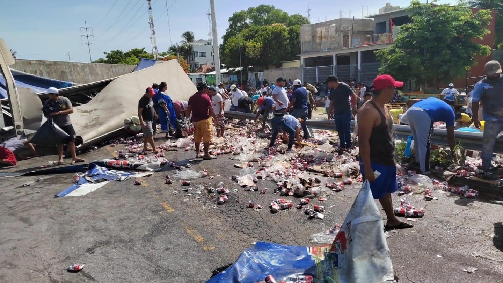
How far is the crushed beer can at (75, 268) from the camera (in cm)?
330.7
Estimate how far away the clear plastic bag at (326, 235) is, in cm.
375.4
